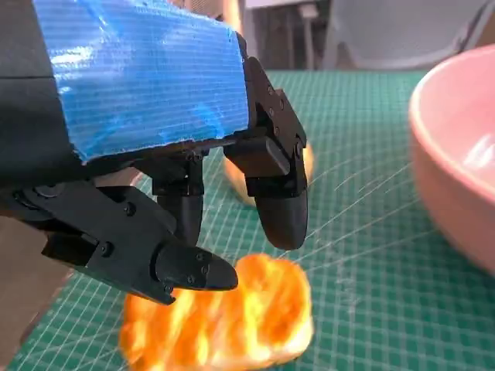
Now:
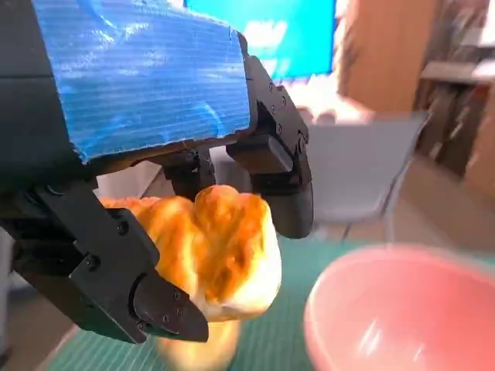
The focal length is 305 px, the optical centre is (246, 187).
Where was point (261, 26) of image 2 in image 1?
out of view
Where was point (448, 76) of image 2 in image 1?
out of view
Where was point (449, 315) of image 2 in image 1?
out of view
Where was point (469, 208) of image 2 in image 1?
out of view
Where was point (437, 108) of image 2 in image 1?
out of view
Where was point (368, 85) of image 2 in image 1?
out of view
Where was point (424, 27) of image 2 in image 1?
out of view
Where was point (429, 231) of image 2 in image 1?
out of view
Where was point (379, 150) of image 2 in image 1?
out of view
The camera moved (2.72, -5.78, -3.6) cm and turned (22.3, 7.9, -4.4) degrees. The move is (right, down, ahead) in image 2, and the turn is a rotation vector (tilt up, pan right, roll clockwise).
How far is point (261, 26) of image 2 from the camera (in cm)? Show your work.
In image 1: out of view, so can't triangulate
Estimated depth ≈ 120.7 cm
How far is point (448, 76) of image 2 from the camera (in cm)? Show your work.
In image 1: out of view, so can't triangulate
Estimated depth ≈ 267.2 cm
